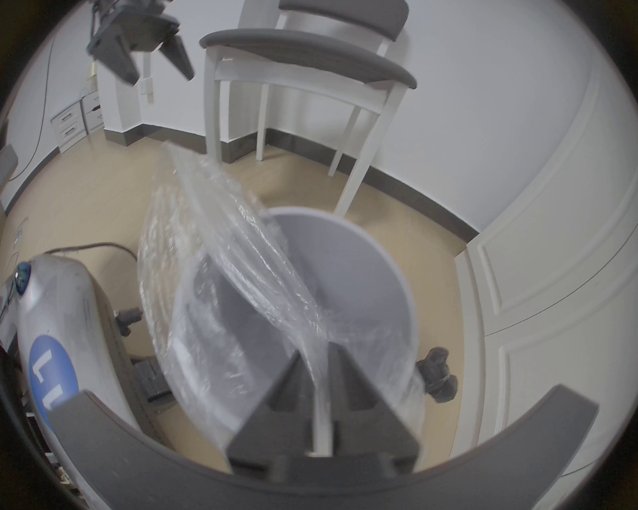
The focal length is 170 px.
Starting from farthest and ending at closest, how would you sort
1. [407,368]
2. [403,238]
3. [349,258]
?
[403,238], [349,258], [407,368]

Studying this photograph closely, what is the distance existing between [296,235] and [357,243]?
0.078 m

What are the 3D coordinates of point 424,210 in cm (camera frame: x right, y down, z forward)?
(53.7, -23.2, 77.1)

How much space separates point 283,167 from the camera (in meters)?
0.681

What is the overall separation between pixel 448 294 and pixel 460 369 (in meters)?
0.263

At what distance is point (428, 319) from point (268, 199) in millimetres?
635

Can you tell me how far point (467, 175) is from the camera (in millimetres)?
561

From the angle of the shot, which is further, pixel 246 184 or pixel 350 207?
pixel 350 207

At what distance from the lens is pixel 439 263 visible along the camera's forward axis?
1.981ft

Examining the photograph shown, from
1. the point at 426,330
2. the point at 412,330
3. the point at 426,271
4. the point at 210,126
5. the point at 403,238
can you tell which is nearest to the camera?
the point at 412,330

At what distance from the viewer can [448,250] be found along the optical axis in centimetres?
68.1

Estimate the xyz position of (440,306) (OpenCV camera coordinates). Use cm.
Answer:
(40.5, 16.6, 48.3)

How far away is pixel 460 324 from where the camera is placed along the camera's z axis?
1.513 ft

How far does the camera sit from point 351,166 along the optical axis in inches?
29.32

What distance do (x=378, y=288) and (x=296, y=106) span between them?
835 millimetres

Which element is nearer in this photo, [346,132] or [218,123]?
[218,123]

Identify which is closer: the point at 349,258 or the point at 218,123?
the point at 349,258

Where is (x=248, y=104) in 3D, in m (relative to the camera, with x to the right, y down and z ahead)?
(-0.280, -0.600, 0.508)

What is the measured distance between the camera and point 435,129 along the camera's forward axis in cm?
49.8

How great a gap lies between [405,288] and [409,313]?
0.028 m

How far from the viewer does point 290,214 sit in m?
0.193

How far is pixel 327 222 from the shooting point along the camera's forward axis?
20.6 cm

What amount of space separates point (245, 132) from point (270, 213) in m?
0.679
